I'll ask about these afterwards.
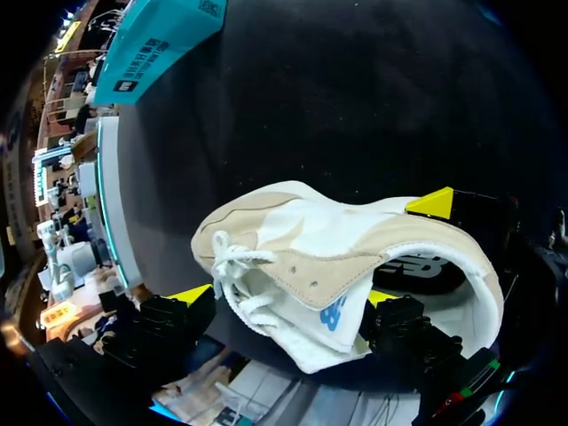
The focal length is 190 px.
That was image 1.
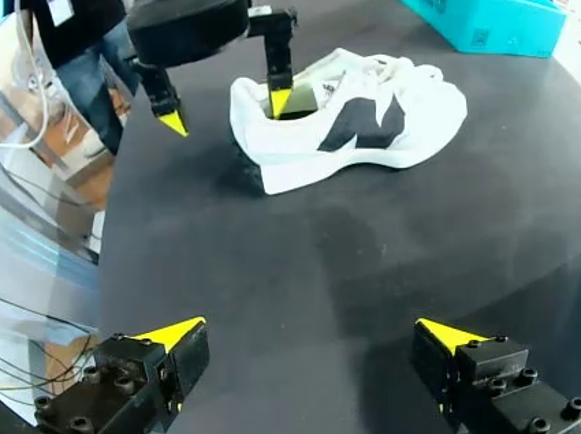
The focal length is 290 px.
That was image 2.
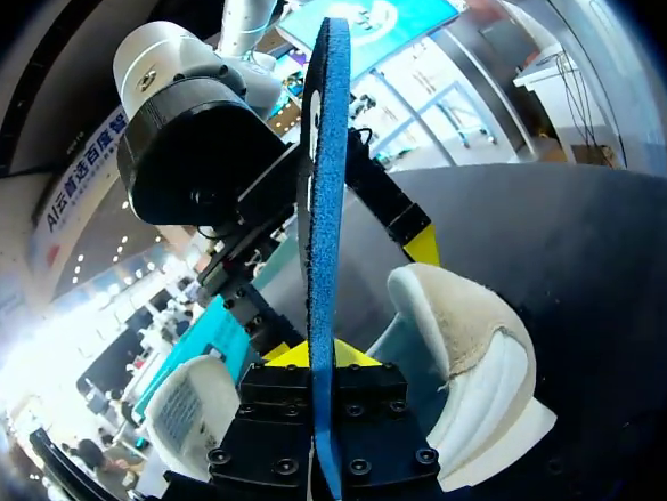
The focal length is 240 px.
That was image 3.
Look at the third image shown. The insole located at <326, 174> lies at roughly 6.6 cm from the camera.
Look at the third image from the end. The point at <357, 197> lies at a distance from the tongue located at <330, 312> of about 11.3 cm.
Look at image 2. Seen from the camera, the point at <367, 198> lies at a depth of 30.8 cm.
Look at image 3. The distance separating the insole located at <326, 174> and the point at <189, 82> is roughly 6.9 cm.
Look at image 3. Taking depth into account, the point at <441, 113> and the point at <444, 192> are 282.6 cm apart.
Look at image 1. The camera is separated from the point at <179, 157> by 26.8 cm.
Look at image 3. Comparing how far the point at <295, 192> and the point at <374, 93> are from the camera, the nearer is the point at <295, 192>.
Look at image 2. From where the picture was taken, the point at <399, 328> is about 24.2 cm away.
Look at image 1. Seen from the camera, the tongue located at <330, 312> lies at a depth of 8.4 cm.
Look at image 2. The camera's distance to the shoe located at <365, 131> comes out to 27.2 cm.
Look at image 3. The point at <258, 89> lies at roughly 22.2 cm from the camera.
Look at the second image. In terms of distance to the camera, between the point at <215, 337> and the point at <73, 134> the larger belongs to the point at <73, 134>.
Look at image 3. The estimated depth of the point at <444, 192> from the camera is 39.8 cm.
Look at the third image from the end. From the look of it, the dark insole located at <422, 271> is 11.4 cm from the camera.
